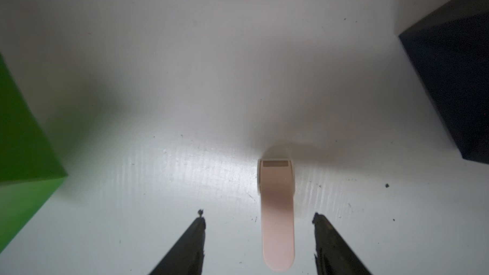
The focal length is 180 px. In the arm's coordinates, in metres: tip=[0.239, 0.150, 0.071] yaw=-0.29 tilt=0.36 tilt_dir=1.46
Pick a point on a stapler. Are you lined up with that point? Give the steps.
Stapler: pixel (277, 218)
Where the gripper would land: (260, 201)
Gap right in the picture ≈ 0.012 m
Gap up in the picture ≈ -0.009 m
Picture right, in the arm's axes = (cos(yaw), sin(yaw)) = (cos(-0.29), sin(-0.29)) = (0.958, -0.286)
Picture up, in the arm's axes = (-sin(yaw), cos(yaw)) = (0.286, 0.958)
Move = gap right × picture right + gap up × picture up = 0.012 × (0.958, -0.286) + (-0.009) × (0.286, 0.958) = (0.009, -0.012) m
Goal = tip + move = (0.239, 0.150) + (0.009, -0.012) = (0.248, 0.138) m
Length of the move = √(0.009² + (-0.012)²) = 0.015 m
Lined up (within 0.02 m)? 0.015 < 0.02, so yes
